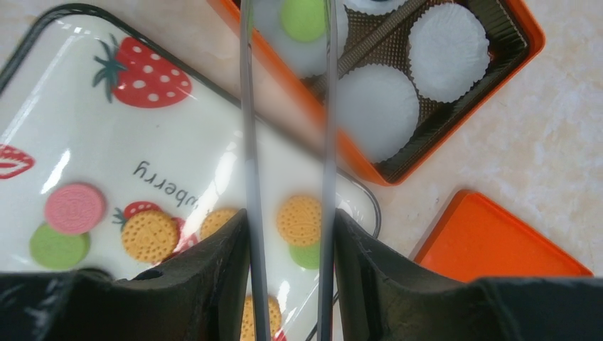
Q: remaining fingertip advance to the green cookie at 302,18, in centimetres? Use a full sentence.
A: Ignoring sideways offset, the green cookie at 302,18 is ahead of the fingertips along the tool axis by 21.1 cm.
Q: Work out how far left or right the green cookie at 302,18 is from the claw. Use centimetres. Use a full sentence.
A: The lateral shift required before the jaws line up with the green cookie at 302,18 is 0.5 cm to the right.
